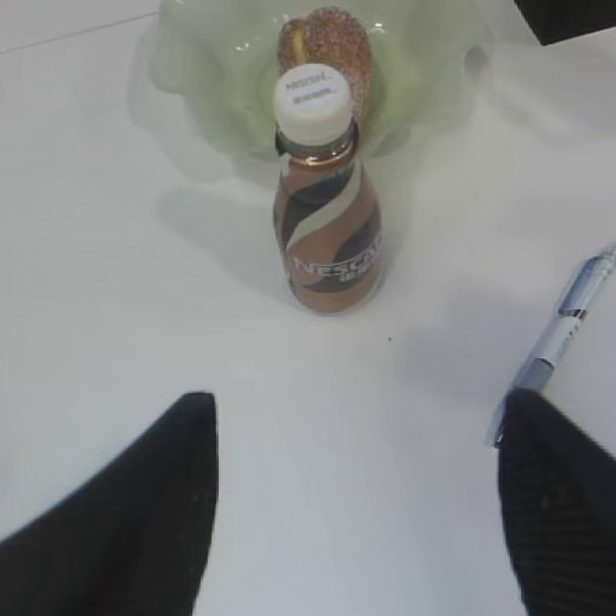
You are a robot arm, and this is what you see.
- What's the bottle near (326, 218)'s width? Use a full sentence.
- The bottle near (326, 218) has a width of 0.046 meters.
- Looking at this photo, what's the depth of the bottle near (326, 218)? Use a full sentence.
- The bottle near (326, 218) has a depth from the camera of 0.321 meters.
